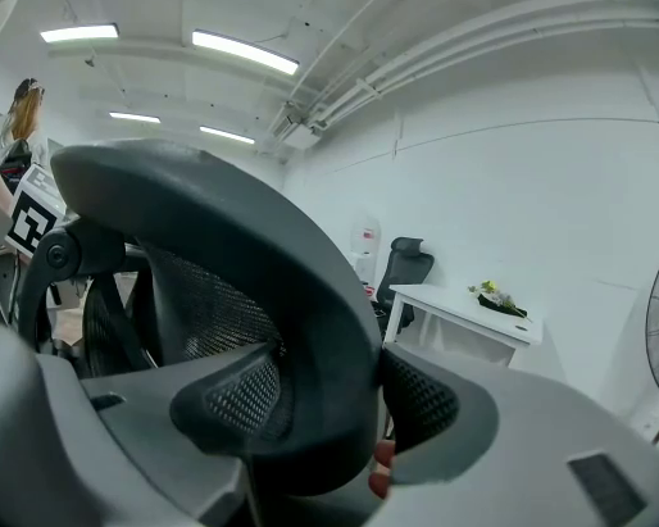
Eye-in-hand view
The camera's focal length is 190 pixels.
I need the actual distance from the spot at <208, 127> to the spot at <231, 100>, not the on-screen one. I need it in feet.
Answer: 3.8
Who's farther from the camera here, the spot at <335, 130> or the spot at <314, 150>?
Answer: spot at <314, 150>
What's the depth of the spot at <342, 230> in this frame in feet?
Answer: 13.6
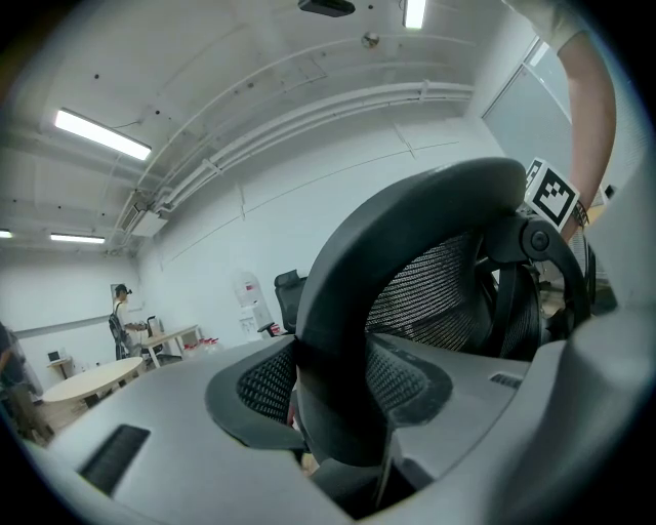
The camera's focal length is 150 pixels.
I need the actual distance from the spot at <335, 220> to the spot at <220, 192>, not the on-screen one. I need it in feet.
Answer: 9.9
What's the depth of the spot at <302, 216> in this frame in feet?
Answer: 9.1
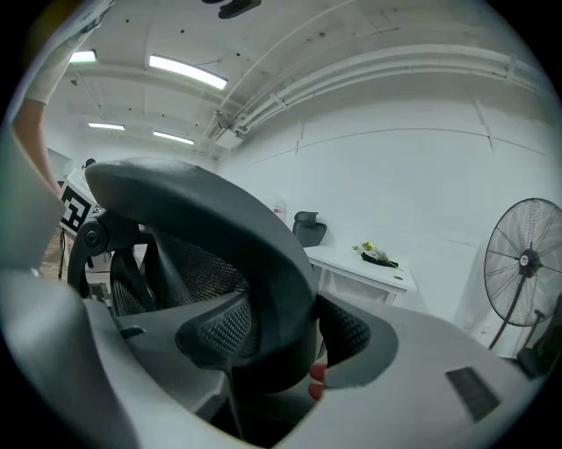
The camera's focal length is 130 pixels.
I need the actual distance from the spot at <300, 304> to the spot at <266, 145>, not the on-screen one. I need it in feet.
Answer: 15.0
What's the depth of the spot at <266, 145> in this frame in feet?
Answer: 12.6
